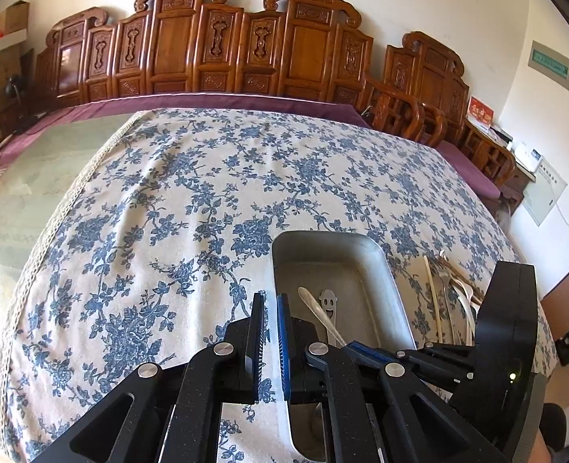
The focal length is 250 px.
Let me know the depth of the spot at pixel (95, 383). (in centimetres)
14.2
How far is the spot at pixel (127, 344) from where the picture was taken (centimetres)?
18.1
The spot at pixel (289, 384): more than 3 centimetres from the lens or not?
Yes.
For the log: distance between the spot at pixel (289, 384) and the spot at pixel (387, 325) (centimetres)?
19.6
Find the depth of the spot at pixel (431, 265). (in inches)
12.9
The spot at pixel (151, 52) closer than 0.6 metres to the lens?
No.
